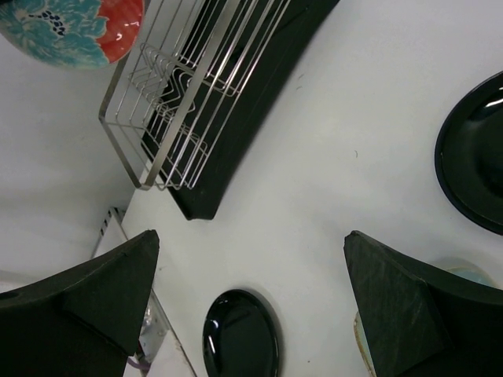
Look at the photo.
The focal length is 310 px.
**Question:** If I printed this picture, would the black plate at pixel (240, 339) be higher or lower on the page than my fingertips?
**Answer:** lower

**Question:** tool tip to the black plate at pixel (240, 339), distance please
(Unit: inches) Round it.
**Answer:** 13

